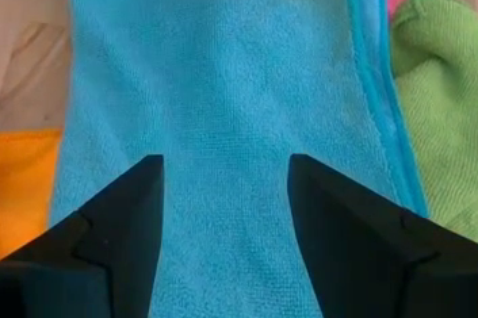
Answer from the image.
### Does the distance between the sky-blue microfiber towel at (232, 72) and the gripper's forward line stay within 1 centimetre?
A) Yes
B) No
B)

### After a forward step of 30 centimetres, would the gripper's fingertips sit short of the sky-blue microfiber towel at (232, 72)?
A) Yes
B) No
B)

